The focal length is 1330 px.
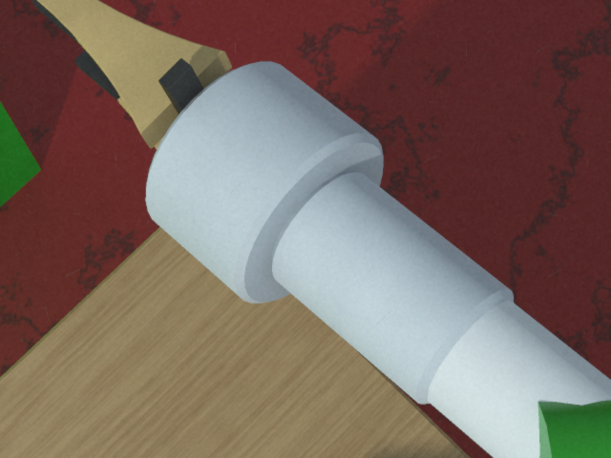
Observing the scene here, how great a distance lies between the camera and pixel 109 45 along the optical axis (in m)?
0.499

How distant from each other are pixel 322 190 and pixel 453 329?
2.76 inches

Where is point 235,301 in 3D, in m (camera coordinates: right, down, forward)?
(-0.037, 0.038, 0.694)

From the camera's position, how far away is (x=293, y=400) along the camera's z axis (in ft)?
2.237

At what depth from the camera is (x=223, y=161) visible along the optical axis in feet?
1.524

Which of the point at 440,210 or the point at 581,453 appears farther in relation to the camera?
the point at 440,210

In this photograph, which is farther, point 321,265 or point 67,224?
point 67,224

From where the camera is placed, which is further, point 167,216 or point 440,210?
point 440,210

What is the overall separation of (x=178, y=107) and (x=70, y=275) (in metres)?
1.007

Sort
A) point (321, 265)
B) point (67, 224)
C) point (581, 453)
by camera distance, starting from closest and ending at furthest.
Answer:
point (581, 453) < point (321, 265) < point (67, 224)

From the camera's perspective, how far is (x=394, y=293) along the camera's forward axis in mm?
446

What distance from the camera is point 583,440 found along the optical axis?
40.8cm

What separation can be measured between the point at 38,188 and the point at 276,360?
850mm

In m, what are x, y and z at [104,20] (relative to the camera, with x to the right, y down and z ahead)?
(-0.076, -0.079, 0.505)

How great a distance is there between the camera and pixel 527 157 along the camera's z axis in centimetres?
149.9

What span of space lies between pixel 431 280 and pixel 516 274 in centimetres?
103.8

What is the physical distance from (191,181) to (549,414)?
5.86 inches

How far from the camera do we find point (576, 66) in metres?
1.528

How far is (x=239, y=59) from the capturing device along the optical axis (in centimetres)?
152.3

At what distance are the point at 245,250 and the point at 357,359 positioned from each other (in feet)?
0.779

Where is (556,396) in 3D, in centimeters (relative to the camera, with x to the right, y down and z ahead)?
(8.0, 5.4, 42.5)

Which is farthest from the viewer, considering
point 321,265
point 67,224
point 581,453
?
point 67,224

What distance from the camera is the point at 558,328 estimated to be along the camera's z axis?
145.1cm
